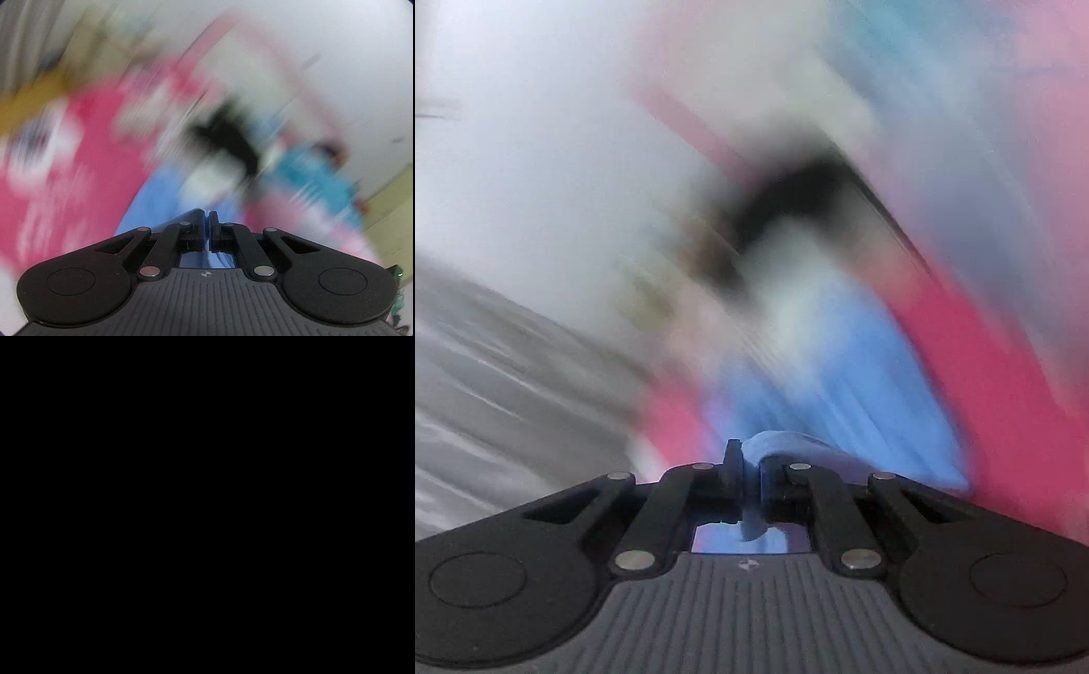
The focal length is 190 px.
**Please verify whether the lens is less than 78 centimetres from the point at (160,30). Reply YES or NO.**
NO

**For this image, determine the depth of the light blue garment near (160,196). Give it in centimetres.**
Approx. 45.9 centimetres

**Which of the pink patterned bedspread near (64,160) and the point at (309,220) is at the greater distance from the camera?**
The point at (309,220)

**In the actual world, the point at (257,64) is how far from the pink patterned bedspread near (64,160)? Give it in centimetres.**
Approx. 121.1 centimetres

**what's the real distance the light blue garment near (160,196) to the point at (309,220)
Give it in centimetres.**
Approx. 45.4 centimetres

**Depth to the point at (153,278), please. Give it in centimetres.**
Approx. 5.8 centimetres

**Work out how far the point at (336,140) is from the camera's viewpoint. Give it in centimetres.**
Approx. 134.0 centimetres

**How far apart are the point at (160,30) and the point at (336,140) in real space, point to point? Give it in centimetres.**
Approx. 162.1 centimetres

